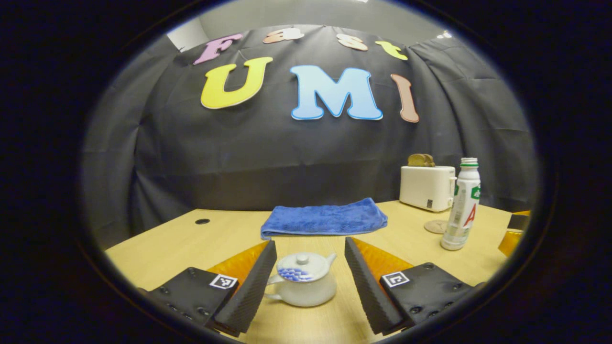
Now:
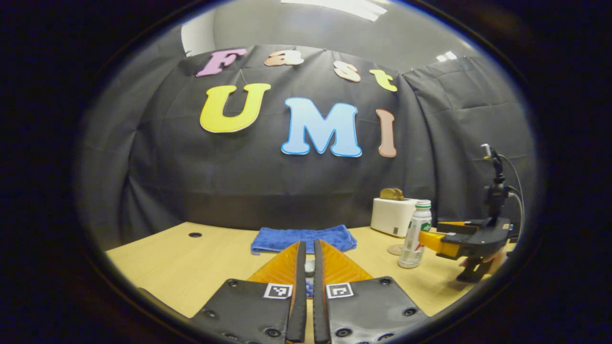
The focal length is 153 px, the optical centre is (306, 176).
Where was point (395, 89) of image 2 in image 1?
[405, 58]
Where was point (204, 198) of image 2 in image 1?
[212, 180]
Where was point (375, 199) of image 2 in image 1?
[402, 168]
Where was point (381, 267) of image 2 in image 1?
[421, 250]
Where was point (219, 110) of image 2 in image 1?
[220, 87]
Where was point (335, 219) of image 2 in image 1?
[360, 192]
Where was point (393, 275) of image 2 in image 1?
[435, 261]
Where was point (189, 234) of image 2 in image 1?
[196, 221]
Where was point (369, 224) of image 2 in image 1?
[397, 198]
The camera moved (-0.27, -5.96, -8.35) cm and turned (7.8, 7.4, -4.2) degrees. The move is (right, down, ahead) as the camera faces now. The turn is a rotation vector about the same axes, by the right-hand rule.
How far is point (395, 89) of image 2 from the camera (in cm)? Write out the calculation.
Match in image 1: (405, 58)
Lens distortion: too large to triangulate
Depth by eye ≈ 84.0 cm
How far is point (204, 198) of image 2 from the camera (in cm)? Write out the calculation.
Match in image 1: (212, 180)
Lens distortion: too large to triangulate
Depth by eye ≈ 58.6 cm
